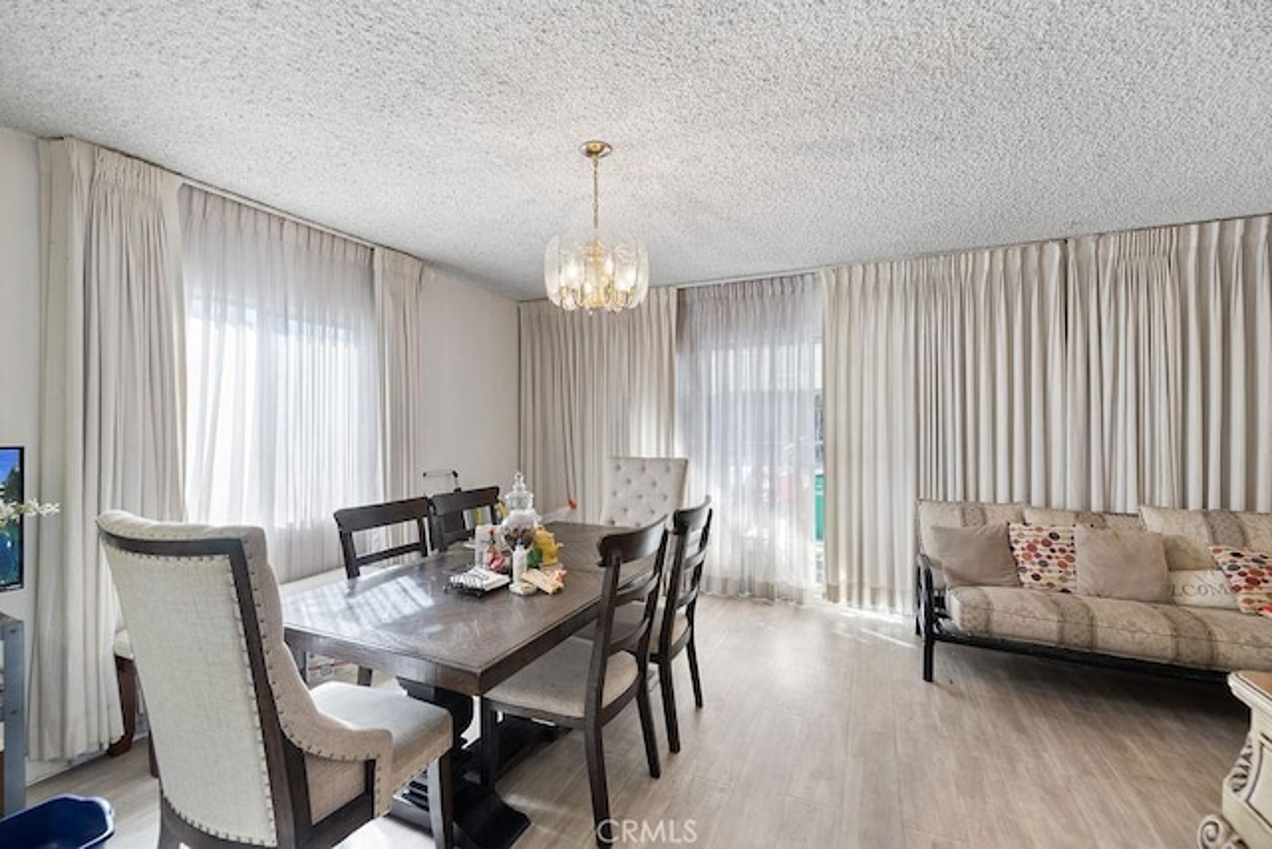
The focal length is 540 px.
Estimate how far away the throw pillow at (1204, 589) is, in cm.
277.3
